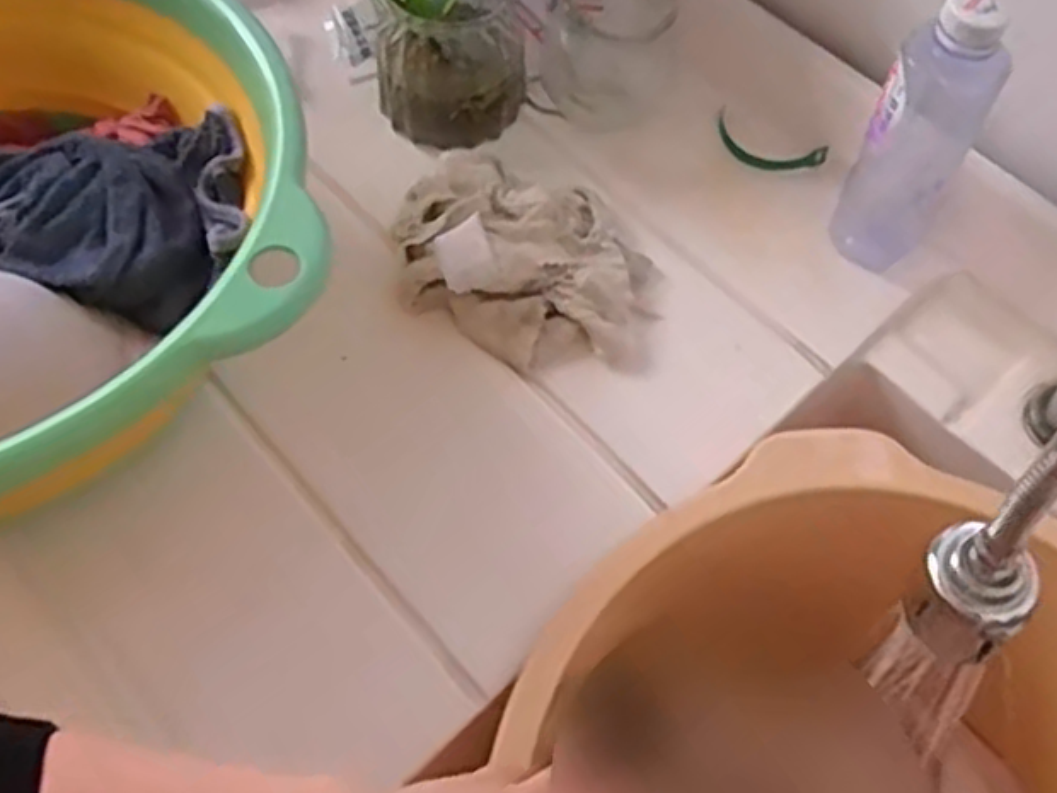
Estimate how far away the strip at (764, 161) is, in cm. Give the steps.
Edge pixels: (716, 127), (824, 164)
Physical span ≈ 7.6 cm
Apparent span = √((824 − 716)² + (164 − 127)²) = 114 px
Focal length ≈ 1050 px
Depth = focal length × physical span / apparent span = 1050 × 7.6 / 114 = 70.0 cm
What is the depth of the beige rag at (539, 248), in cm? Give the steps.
Edge pixels: (401, 267), (654, 267)
Physical span ≈ 14.9 cm
Apparent span = 654 − 401 = 253 px
Depth = focal length × physical span / apparent span = 1050 × 14.9 / 253 = 61.8 cm
